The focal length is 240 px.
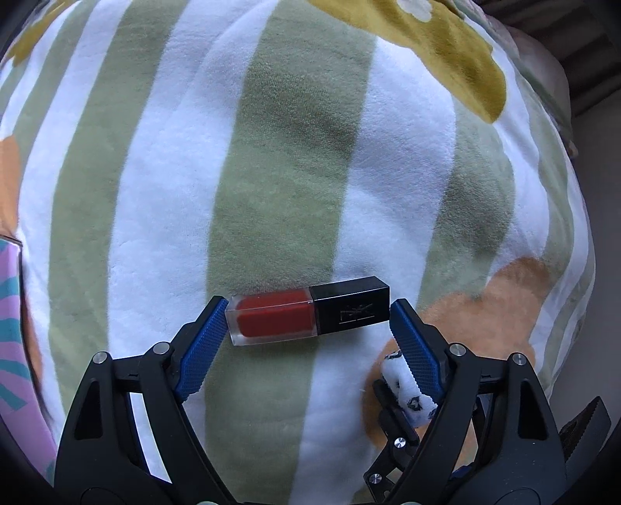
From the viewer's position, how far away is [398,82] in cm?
12.2

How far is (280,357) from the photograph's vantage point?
13.8 centimetres

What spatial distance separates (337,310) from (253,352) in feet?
0.211

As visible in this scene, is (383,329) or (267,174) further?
(383,329)

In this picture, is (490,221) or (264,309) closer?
(264,309)

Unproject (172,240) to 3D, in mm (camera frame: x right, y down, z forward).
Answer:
(-79, 2, 120)

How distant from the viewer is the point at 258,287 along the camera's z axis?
13.1cm

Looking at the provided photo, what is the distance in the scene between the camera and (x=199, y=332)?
8.4 cm

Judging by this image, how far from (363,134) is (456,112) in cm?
7.9

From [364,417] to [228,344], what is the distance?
122 mm

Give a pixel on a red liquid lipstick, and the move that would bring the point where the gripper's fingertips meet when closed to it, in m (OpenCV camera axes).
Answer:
(279, 320), offset (-0.015, 0.005, -0.022)

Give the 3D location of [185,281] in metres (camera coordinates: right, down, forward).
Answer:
(-0.072, 0.025, 0.122)

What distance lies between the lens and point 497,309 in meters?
0.163

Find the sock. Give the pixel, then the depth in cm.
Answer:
[407,392], 11.2 cm

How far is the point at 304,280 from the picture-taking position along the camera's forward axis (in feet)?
0.443

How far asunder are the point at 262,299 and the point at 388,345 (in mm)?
98

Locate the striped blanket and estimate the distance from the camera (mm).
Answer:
(271,155), 126 mm

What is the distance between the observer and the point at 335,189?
133mm

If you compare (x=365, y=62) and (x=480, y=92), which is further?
(x=480, y=92)

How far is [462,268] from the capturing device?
0.155 meters
